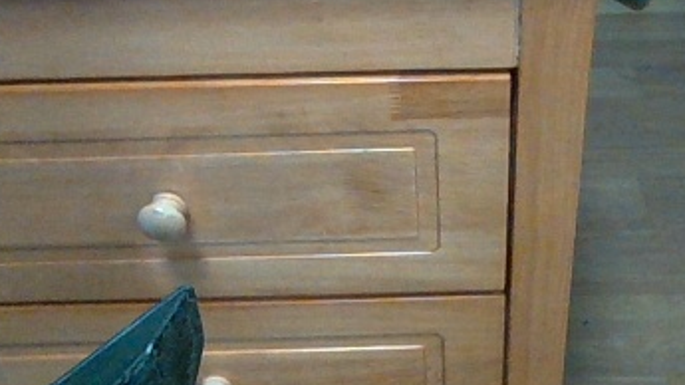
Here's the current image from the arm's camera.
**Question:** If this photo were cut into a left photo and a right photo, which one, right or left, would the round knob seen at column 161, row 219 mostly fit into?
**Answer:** left

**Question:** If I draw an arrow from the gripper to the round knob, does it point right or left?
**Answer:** left

